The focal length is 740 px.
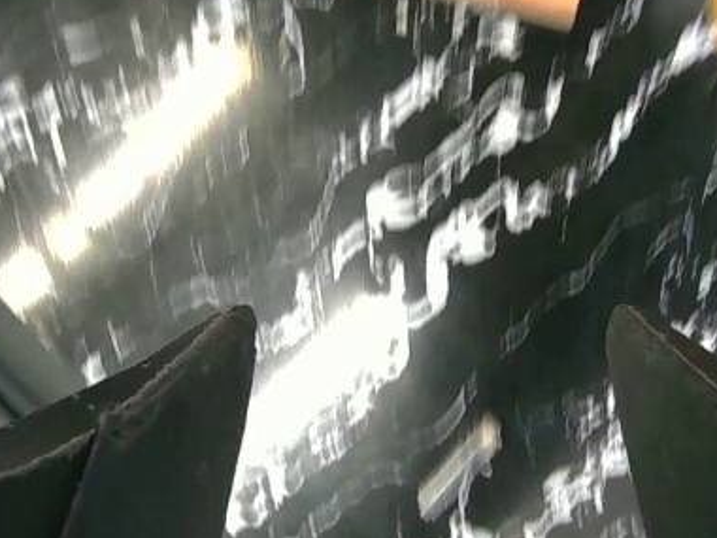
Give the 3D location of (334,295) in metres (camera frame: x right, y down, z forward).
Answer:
(-0.012, 0.014, 0.398)

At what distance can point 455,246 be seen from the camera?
1.276ft

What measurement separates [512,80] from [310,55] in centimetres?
10.7

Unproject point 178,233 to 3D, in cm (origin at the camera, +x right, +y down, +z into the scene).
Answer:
(-9.5, -2.0, 40.4)

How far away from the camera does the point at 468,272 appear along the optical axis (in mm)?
390

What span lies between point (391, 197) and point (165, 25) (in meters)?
0.15

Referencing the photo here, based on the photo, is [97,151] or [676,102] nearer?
[676,102]

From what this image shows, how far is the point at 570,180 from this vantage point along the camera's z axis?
0.38 metres

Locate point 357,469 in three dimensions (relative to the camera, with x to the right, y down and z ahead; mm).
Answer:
(0, 107, 405)

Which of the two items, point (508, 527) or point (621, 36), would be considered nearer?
point (621, 36)

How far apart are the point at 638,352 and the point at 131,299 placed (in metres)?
0.33

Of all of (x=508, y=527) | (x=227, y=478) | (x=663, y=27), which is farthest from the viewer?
(x=508, y=527)

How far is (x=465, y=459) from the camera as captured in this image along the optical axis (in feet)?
1.30

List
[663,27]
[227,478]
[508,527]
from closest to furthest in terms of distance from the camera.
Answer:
[227,478], [663,27], [508,527]

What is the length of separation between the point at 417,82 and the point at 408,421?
7.10 inches

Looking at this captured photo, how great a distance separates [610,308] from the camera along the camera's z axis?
383 millimetres

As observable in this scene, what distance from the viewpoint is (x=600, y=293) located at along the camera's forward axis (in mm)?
383

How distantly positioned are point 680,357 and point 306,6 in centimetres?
32.7

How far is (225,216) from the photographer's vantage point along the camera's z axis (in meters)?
0.40

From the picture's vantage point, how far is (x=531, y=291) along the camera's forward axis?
1.269ft

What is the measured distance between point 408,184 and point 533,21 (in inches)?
4.24

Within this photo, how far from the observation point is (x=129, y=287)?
410 millimetres

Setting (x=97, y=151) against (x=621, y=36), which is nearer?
(x=621, y=36)
